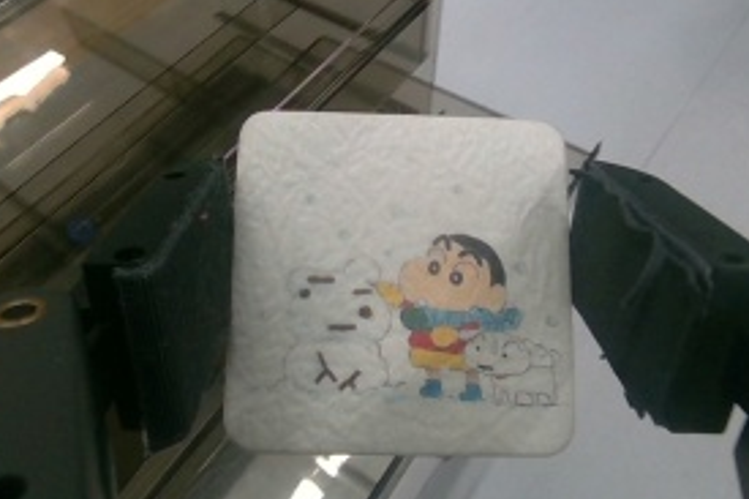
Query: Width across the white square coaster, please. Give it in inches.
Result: 2.0 inches
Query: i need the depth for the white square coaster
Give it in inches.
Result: 3.5 inches
